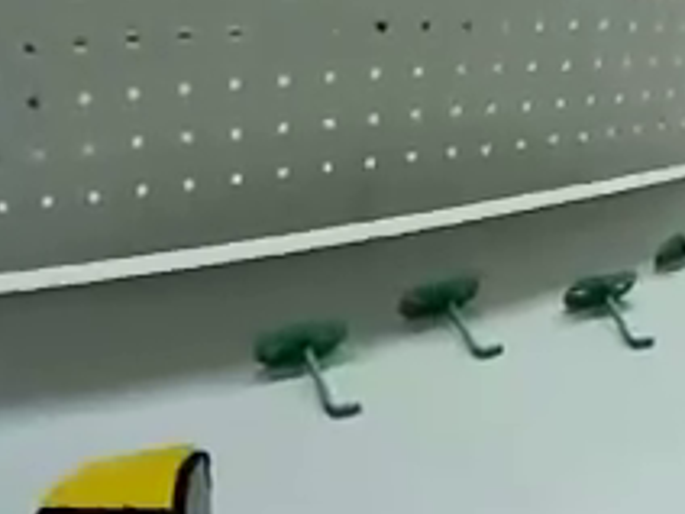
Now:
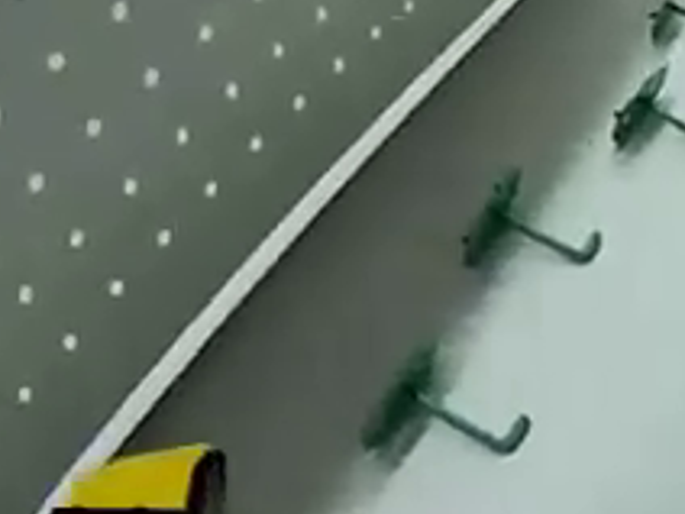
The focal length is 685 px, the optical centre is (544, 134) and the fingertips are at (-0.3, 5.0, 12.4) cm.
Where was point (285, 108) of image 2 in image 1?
[359, 159]
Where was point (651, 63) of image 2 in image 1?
[635, 270]
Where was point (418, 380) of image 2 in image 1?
[317, 346]
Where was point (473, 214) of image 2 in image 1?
[428, 284]
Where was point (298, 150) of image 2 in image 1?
[355, 191]
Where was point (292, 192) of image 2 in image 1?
[330, 217]
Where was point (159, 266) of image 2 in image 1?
[223, 192]
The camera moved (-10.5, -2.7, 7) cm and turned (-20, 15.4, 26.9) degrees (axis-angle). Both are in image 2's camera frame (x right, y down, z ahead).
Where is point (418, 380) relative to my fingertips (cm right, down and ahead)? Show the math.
In image 1: (317, 346)
Lens distortion: noticeable, but triangulation still works here
Corrected for the turn = (317, 346) rotated by (20, -15.4, -26.9) degrees = (196, 243)
Parallax in x = 196 − 418 = -222 px
Pixels from centre = 196 − 544 = -348 px
Depth = (focal length × move right − pixels from centre × move ahead) / parallax = (685 × (-10.5) − (-348) × 7) / (-222) = (-7192.5 − (-2436)) / (-222) = -4756.5 / (-222) = 21.4 cm
Right of the camera ≈ -4.2 cm
Down from the camera ≈ 8.1 cm
Offset = (right, down, depth) − fingertips = (-4.2, 8.1, 21.4) − (-0.3, 5.0, 12.4) = (-3.9, 3.1, 9.0) cm
Between the fingers? no
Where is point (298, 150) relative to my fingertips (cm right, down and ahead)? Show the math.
In image 1: (355, 191)
Lens distortion: small
Corrected for the turn = (355, 191) rotated by (20, -15.4, -26.9) degrees = (134, 87)
Parallax in x = 134 − 298 = -164 px
Pixels from centre = 134 − 544 = -410 px
Depth = (focal length × move right − pixels from centre × move ahead) / parallax = (685 × (-10.5) − (-410) × 7) / (-164) = (-7192.5 − (-2870)) / (-164) = -4322.5 / (-164) = 26.4 cm
Right of the camera ≈ -9.9 cm
Down from the camera ≈ 0.7 cm
Offset = (right, down, depth) − fingertips = (-9.9, 0.7, 26.4) − (-0.3, 5.0, 12.4) = (-9.6, -4.3, 14.0) cm
Between the fingers? no
